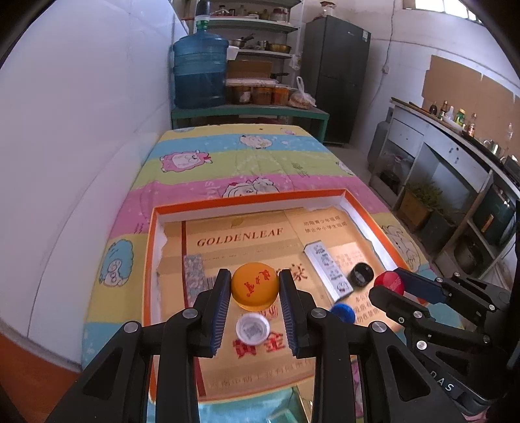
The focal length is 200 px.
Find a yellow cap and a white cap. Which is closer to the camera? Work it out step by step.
Yellow cap: at (255, 285), depth ~ 11.5 cm
White cap: at (253, 328), depth ~ 16.6 cm
Depths: 11.5 < 16.6
Answer: yellow cap
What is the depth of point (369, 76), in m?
1.535
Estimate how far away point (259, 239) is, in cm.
25.9
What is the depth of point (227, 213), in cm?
28.0
